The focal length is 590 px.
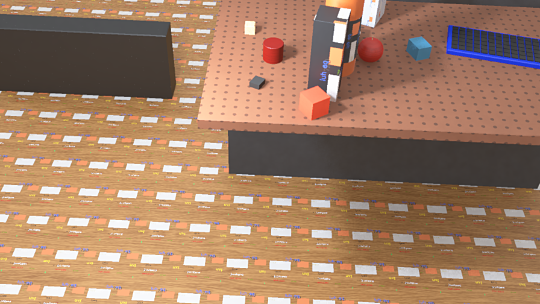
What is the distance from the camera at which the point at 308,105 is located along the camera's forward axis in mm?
1313

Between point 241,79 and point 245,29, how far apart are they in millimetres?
202

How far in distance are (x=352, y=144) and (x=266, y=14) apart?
85.8 centimetres

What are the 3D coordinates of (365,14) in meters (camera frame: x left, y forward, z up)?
(-0.260, 1.610, 0.376)

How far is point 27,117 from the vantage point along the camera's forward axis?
8.933 ft

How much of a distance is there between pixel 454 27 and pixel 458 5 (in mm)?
164

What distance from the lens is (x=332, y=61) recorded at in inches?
51.31

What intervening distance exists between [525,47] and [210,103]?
0.845 metres

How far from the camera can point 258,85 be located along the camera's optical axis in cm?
139.2

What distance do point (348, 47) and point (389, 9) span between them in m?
0.383

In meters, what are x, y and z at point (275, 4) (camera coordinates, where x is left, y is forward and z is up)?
(-0.016, 1.700, 0.424)

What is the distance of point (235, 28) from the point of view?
62.92 inches

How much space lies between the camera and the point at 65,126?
268.6 cm

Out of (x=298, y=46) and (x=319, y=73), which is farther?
(x=298, y=46)

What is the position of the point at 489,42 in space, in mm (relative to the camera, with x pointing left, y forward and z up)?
(-579, 1559, 289)

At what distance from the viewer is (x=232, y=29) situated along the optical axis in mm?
1595

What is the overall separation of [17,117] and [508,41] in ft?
7.033

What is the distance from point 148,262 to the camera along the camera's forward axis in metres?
2.156

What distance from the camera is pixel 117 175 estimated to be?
2471mm

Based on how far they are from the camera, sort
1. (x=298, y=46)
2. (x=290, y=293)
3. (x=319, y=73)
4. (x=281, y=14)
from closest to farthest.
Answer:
(x=319, y=73)
(x=298, y=46)
(x=281, y=14)
(x=290, y=293)

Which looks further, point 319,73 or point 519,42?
point 519,42

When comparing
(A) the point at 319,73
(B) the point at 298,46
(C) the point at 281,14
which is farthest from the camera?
(C) the point at 281,14

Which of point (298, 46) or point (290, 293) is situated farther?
point (290, 293)
